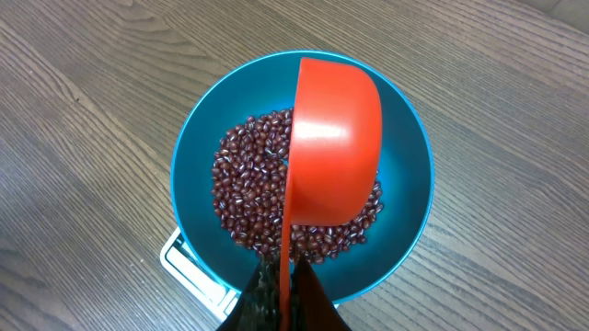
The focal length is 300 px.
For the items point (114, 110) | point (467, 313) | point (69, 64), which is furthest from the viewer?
point (69, 64)

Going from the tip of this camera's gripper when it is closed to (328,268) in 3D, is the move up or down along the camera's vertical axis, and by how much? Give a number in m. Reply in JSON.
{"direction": "down", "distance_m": 0.042}

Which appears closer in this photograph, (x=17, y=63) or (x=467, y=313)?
(x=467, y=313)

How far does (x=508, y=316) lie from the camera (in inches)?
9.64

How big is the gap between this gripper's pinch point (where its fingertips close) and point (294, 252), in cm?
13.4

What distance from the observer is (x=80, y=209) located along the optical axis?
0.307 m

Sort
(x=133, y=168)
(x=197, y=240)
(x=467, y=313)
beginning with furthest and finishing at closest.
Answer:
(x=133, y=168), (x=467, y=313), (x=197, y=240)

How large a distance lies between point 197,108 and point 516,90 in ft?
0.989

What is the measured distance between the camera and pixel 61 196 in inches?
12.32

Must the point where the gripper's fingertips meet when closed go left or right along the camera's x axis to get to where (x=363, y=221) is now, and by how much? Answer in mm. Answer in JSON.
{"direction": "right", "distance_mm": 54}

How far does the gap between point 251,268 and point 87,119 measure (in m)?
0.268

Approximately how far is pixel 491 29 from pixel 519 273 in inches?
9.54

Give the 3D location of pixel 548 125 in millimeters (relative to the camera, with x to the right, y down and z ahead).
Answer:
(243, -37, 280)

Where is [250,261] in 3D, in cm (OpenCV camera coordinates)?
(-3.0, 7.0, 21.3)

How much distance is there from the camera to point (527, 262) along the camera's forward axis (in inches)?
9.98

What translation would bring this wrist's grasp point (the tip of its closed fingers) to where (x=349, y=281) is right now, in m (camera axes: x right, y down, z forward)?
(0.036, 0.039, 0.092)

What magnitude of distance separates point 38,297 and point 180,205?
224mm

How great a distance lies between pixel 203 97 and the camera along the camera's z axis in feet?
0.682

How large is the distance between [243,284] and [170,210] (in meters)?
0.149

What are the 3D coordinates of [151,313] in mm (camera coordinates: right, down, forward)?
(-130, 138, 274)

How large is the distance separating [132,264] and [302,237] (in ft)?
0.588

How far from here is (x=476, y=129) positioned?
0.287 meters

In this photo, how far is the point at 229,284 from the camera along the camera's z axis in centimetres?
17.5

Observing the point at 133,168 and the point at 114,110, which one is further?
the point at 114,110

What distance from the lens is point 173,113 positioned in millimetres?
324

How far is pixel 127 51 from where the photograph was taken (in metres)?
0.351

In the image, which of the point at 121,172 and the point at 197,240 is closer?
the point at 197,240
